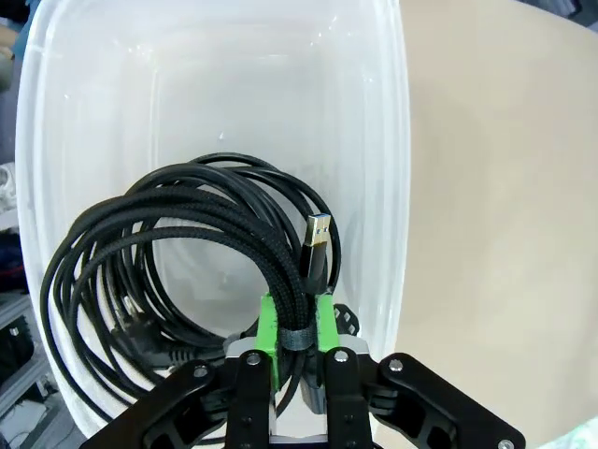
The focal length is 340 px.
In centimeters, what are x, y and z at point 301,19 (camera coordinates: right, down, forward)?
(0.3, -16.9, 23.5)

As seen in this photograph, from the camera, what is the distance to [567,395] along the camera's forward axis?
1.104ft

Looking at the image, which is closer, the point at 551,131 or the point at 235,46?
the point at 235,46

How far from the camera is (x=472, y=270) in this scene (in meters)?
0.290

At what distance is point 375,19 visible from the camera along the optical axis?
14.7cm

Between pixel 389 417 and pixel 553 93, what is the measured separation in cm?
35.0

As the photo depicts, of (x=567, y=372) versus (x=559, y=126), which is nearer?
(x=559, y=126)

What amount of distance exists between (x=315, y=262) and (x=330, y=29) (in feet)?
0.675

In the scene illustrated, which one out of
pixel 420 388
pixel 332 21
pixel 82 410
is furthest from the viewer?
pixel 332 21

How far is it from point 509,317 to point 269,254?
11.92 inches

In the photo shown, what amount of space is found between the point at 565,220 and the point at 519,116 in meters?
0.126

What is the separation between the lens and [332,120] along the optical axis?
25.9 cm

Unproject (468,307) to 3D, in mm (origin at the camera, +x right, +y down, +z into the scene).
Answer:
(168, 75, 298)

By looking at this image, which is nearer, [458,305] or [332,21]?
[332,21]

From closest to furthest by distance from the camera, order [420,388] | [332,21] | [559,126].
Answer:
1. [420,388]
2. [332,21]
3. [559,126]

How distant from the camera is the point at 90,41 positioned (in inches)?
6.94

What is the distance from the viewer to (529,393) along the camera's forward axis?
328 millimetres

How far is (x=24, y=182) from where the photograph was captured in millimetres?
149

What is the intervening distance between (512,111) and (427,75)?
9.5cm

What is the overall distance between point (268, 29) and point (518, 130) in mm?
244

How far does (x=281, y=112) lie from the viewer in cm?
25.3

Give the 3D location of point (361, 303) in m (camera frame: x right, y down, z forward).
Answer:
(0.057, 0.065, 0.293)

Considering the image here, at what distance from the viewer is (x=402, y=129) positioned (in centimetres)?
15.4
